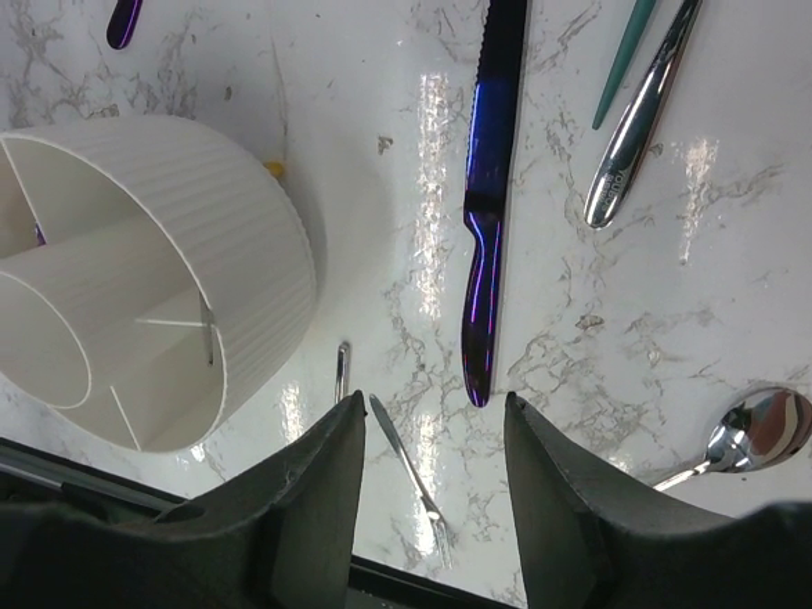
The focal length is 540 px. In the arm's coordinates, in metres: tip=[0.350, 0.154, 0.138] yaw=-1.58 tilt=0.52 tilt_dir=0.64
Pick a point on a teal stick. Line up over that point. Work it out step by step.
Teal stick: at (641, 24)
Where the gripper would land: (521, 264)
Gap right in the image ~ 0.039 m
Gap up in the image ~ 0.098 m
Image right, in the arm's axes = (cos(yaw), sin(yaw)) = (cos(-1.58), sin(-1.58)) = (-0.009, -1.000)
Image up, in the arm's axes = (-sin(yaw), cos(yaw)) = (1.000, -0.009)
Move = gap right * image right + gap up * image up = 0.039 * (-0.009, -1.000) + 0.098 * (1.000, -0.009) = (0.098, -0.040) m
Target = tip + move = (0.350, 0.154) + (0.098, -0.040) = (0.448, 0.114) m
Distance to move = sqrt(0.098**2 + (-0.040)**2) = 0.106 m
Already lined up (within 0.02 m)? 0.106 >= 0.02, so no
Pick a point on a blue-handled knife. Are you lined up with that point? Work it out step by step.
Blue-handled knife: at (495, 96)
Where the gripper would land: (521, 264)
Gap right in the image ~ -0.014 m
Gap up in the image ~ 0.074 m
Image right, in the arm's axes = (cos(yaw), sin(yaw)) = (cos(-1.58), sin(-1.58)) = (-0.009, -1.000)
Image up, in the arm's axes = (-sin(yaw), cos(yaw)) = (1.000, -0.009)
Move = gap right * image right + gap up * image up = -0.014 * (-0.009, -1.000) + 0.074 * (1.000, -0.009) = (0.074, 0.013) m
Target = tip + move = (0.350, 0.154) + (0.074, 0.013) = (0.424, 0.167) m
Distance to move = sqrt(0.074**2 + 0.013**2) = 0.075 m
Lined up (within 0.02 m)? 0.075 >= 0.02, so no
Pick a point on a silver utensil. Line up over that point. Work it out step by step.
Silver utensil: at (767, 428)
Where the gripper would land: (521, 264)
Gap right in the image ~ 0.121 m
Gap up in the image ~ -0.067 m
Image right, in the arm's axes = (cos(yaw), sin(yaw)) = (cos(-1.58), sin(-1.58)) = (-0.009, -1.000)
Image up, in the arm's axes = (-sin(yaw), cos(yaw)) = (1.000, -0.009)
Move = gap right * image right + gap up * image up = 0.121 * (-0.009, -1.000) + (-0.067) * (1.000, -0.009) = (-0.068, -0.120) m
Target = tip + move = (0.350, 0.154) + (-0.068, -0.120) = (0.282, 0.034) m
Distance to move = sqrt((-0.068)**2 + (-0.120)**2) = 0.138 m
Already lined up (within 0.02 m)? 0.138 >= 0.02, so no
